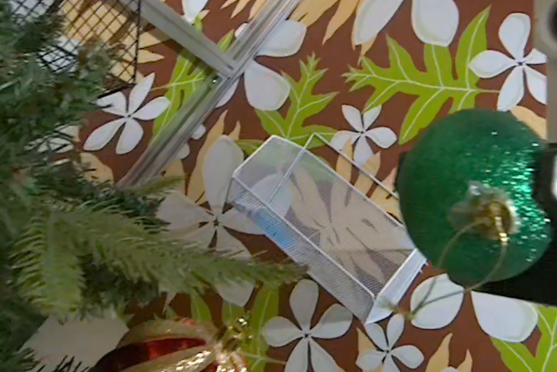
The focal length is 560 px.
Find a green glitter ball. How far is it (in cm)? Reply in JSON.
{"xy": [467, 175], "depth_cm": 17.8}
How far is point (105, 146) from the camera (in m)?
0.876
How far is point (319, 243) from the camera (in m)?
0.878
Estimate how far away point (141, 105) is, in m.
0.883
